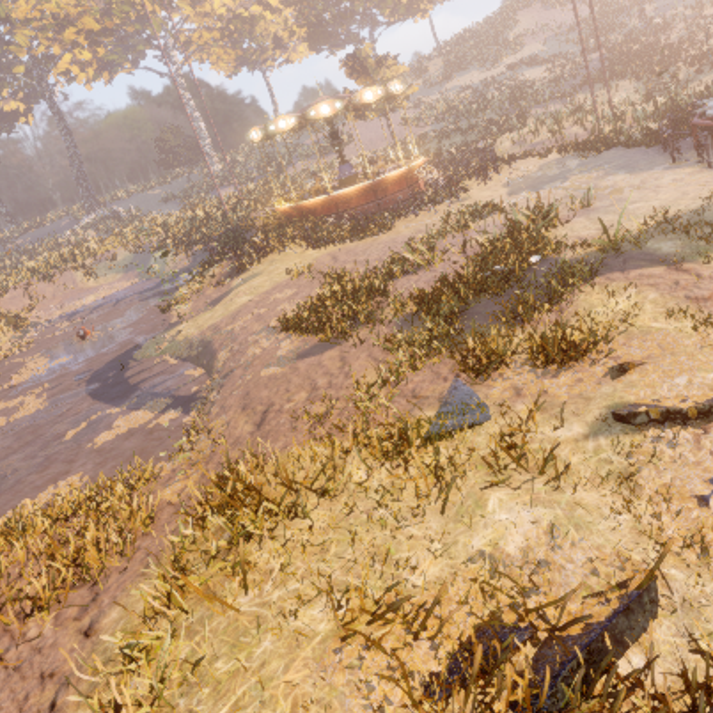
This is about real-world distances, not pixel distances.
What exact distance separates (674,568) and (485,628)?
157 cm

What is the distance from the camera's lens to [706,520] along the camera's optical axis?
475 centimetres

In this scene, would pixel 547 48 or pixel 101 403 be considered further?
pixel 547 48

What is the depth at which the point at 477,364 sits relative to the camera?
25.6 ft

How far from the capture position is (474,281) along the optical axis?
10.8 metres

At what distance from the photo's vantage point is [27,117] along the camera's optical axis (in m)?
63.8

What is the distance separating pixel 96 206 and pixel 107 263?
29669 millimetres

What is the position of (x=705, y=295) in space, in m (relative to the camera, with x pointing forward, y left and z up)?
(7.73, -4.95, 0.89)

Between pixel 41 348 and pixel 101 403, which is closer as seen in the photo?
pixel 101 403

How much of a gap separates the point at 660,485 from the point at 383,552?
2.66 meters

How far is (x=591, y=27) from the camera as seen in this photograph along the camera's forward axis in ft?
161

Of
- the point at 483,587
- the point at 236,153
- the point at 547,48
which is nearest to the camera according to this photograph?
the point at 483,587

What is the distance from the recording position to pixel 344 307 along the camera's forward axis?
12180mm

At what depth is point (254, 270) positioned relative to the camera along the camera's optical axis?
67.9 feet

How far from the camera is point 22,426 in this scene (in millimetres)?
14551

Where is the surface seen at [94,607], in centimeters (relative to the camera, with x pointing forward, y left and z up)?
(642, 268, -253)

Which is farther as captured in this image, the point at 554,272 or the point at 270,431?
the point at 554,272

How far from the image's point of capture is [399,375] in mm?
8467

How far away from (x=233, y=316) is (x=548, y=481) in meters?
11.7

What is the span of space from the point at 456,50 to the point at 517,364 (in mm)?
66687

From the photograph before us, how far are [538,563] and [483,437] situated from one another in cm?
185

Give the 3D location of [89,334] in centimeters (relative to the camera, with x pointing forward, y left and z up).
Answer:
(2198, 996, 99)

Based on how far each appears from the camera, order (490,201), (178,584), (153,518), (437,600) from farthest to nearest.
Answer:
(490,201)
(153,518)
(178,584)
(437,600)
